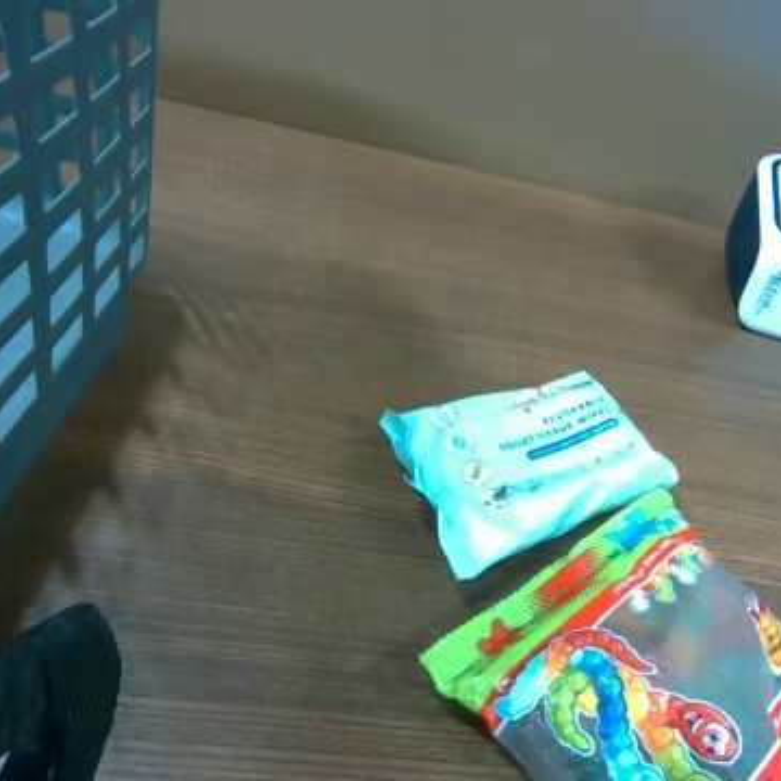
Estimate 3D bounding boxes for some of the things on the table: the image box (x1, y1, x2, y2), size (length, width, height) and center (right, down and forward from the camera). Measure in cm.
gummy candy bag: [380, 371, 677, 579]; [11.5, 7.6, 3.4]; [6.3, 3.5, 31.0] cm

